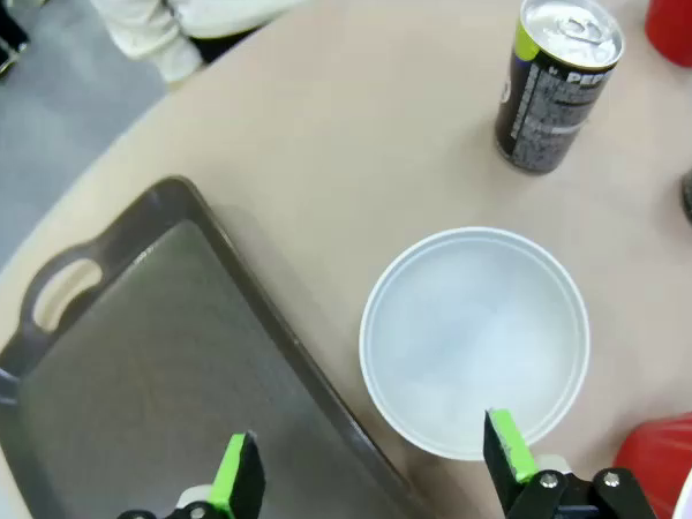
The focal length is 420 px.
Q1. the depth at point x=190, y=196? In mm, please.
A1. Close to 244 millimetres.

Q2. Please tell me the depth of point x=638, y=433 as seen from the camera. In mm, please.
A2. The depth is 193 millimetres.

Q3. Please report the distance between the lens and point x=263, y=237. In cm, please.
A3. Somewhere near 24.7 centimetres.

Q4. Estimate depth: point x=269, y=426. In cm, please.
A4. About 22.6 centimetres.

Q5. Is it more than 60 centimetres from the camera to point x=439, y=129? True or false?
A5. False.

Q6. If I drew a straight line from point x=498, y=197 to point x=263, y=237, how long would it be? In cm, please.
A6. roughly 14.6 centimetres

